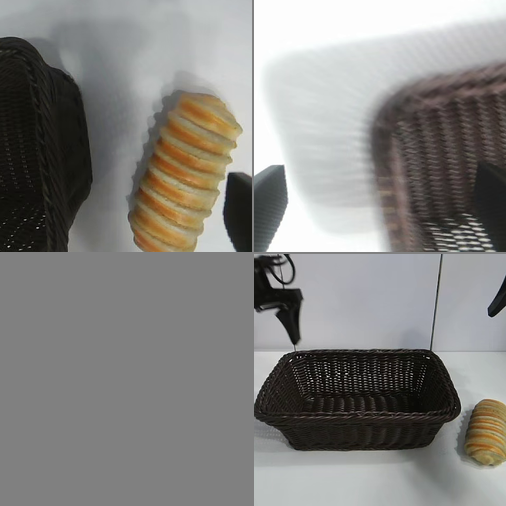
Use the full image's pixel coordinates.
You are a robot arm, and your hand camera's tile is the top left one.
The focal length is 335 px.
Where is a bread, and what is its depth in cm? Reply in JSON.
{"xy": [183, 175], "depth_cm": 25.7}
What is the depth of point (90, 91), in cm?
33.9
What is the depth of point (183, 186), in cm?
25.7
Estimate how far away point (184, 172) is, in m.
0.256
